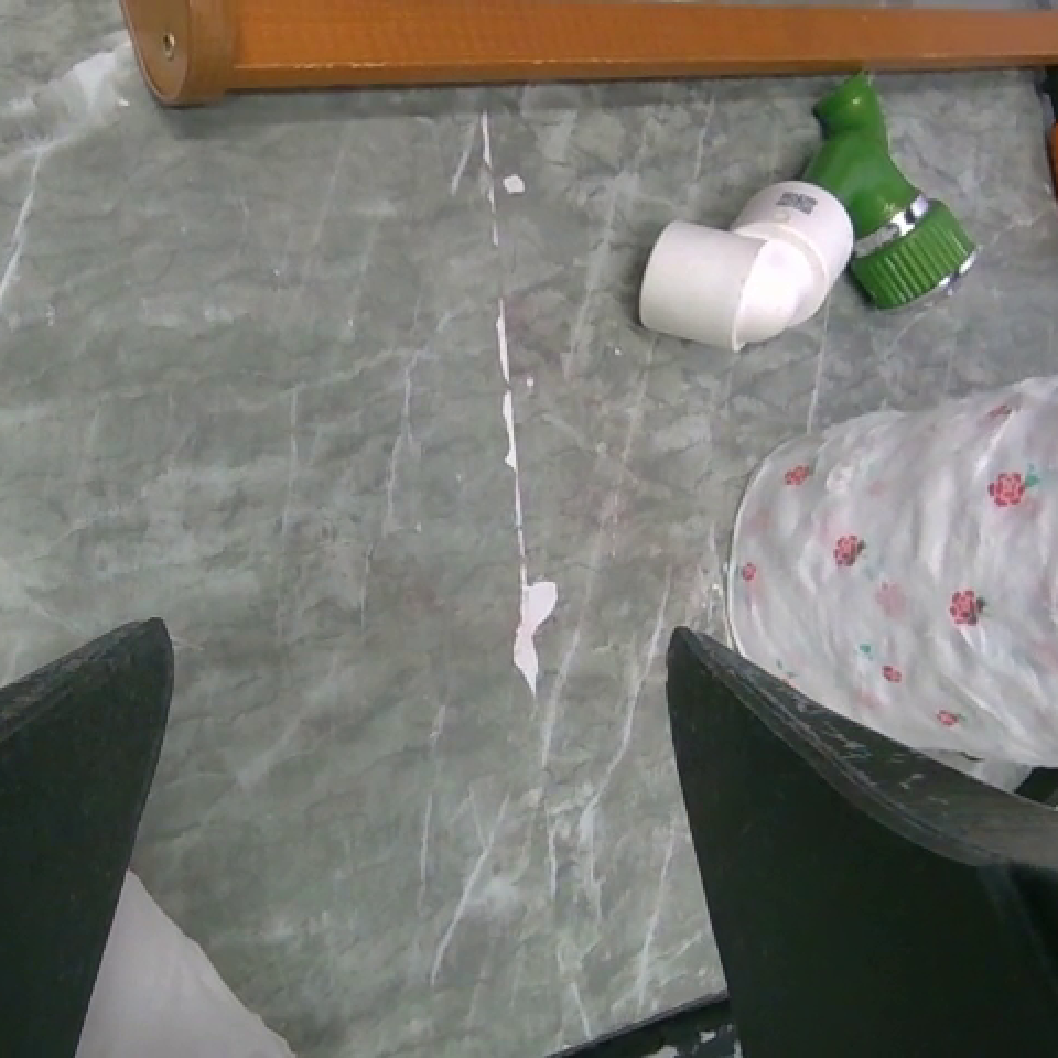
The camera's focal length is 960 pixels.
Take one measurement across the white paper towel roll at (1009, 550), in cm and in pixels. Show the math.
Physical size ≈ 10.0 cm
Endpoints: (1009, 389), (1009, 759)
Apparent size = 759 - 389 = 370 px
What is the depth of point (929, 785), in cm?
8.7
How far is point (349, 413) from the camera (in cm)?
25.5
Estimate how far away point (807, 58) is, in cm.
32.5
